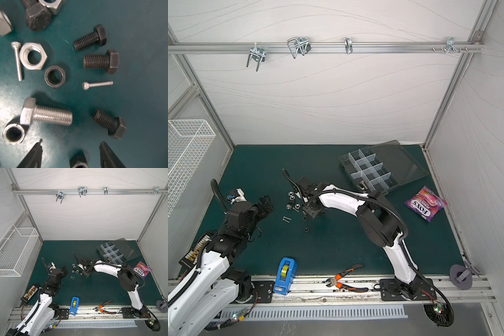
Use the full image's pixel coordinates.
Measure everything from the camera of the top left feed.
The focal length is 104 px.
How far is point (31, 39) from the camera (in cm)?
10.9
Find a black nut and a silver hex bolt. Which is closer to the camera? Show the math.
Black nut: pixel (79, 167), depth ~ 12.3 cm
Silver hex bolt: pixel (48, 115), depth ~ 10.2 cm
Compare the depths: 10.2 < 12.3
Closer to the camera: silver hex bolt
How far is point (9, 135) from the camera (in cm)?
10.6
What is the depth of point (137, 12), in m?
0.12
